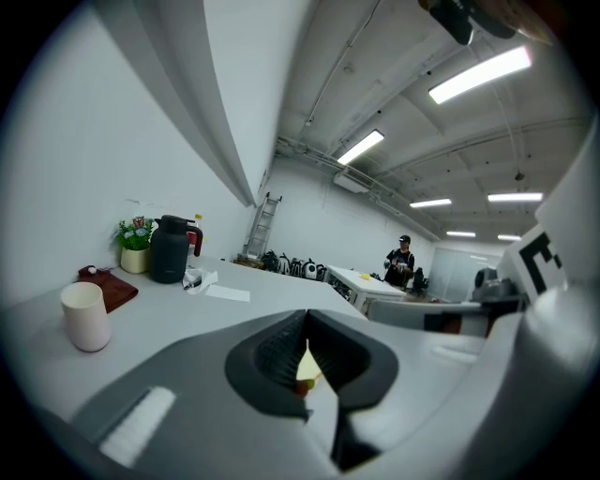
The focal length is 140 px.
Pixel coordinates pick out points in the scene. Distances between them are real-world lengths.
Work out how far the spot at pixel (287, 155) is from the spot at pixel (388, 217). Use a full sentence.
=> The Euclidean distance from the spot at pixel (287, 155) to the spot at pixel (388, 217) measures 364.3 centimetres.
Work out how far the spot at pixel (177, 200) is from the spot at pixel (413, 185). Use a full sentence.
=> The Euclidean distance from the spot at pixel (177, 200) to the spot at pixel (413, 185) measures 470.6 centimetres.
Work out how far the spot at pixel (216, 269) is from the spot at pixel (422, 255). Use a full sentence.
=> The Euclidean distance from the spot at pixel (216, 269) to the spot at pixel (422, 255) measures 680.2 centimetres.
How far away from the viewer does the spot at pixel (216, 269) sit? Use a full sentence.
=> The distance from the camera to the spot at pixel (216, 269) is 60.7 centimetres.
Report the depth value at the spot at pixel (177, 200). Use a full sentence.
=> The spot at pixel (177, 200) has a depth from the camera of 56.9 centimetres.
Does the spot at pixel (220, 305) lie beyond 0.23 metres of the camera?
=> yes
